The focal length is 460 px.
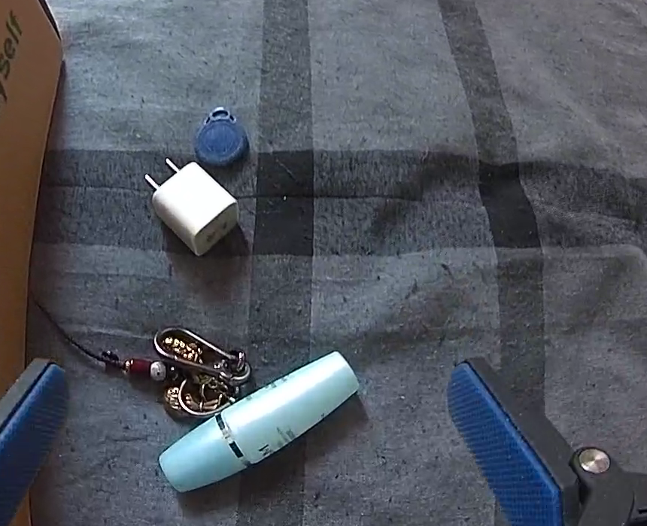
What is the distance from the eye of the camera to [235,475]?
179mm

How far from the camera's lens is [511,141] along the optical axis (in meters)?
0.236

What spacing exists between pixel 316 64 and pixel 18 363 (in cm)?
21.9

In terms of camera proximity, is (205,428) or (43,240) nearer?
(205,428)

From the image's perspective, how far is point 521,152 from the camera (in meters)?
0.234

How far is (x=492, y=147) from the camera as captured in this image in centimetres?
23.4

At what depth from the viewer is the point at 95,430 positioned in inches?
6.98

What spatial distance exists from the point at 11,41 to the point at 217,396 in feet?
0.636

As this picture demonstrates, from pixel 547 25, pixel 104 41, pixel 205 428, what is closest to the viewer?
pixel 205 428

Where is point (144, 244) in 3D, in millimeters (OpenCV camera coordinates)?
(-84, -8, 205)

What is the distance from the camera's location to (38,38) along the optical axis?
192 mm

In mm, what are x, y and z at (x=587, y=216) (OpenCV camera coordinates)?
(147, -23, 225)

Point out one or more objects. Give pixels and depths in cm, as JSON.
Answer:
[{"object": "pale blue tube", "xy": [262, 422], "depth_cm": 17.2}, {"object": "grey checked bedspread", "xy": [420, 83], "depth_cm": 24.1}, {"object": "blue key fob", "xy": [220, 144], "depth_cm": 22.0}]

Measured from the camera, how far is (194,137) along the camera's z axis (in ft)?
0.737

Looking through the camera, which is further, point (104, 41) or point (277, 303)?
point (104, 41)

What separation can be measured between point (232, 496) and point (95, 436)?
0.065 meters

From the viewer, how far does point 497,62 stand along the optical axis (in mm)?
254
